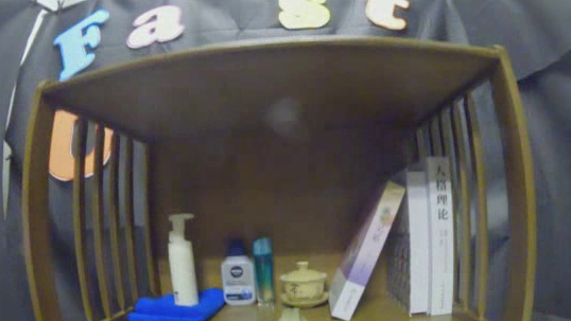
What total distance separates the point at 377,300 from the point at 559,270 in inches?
23.28

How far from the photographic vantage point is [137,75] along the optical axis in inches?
14.69

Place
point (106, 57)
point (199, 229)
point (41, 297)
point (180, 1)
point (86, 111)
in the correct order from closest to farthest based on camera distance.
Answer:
point (41, 297) → point (86, 111) → point (199, 229) → point (106, 57) → point (180, 1)

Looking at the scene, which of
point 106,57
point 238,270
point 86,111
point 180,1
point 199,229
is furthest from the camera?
point 180,1

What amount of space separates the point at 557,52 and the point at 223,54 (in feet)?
3.07

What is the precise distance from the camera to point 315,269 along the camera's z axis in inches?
23.79

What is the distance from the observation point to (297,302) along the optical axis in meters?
0.52

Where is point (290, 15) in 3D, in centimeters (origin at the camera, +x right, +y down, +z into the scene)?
(0.3, -67.8, 124.9)

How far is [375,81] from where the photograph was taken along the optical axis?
1.437ft

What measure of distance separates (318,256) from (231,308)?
197mm

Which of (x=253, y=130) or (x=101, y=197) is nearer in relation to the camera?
(x=101, y=197)

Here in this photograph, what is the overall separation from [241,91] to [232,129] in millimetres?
186

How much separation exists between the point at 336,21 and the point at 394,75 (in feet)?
3.22

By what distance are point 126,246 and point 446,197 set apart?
0.54m

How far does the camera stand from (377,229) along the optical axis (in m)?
0.47

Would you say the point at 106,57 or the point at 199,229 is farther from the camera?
the point at 106,57

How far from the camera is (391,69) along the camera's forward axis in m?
0.40

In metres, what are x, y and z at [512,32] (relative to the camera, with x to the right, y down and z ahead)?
(0.731, -0.569, 0.898)

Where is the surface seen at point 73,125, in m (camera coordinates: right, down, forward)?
(-0.739, -0.188, 1.029)

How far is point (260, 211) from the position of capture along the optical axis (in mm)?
639

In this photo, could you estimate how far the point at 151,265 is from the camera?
60.9 centimetres

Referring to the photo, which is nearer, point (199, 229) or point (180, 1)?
point (199, 229)

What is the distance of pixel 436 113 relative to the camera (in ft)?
1.74
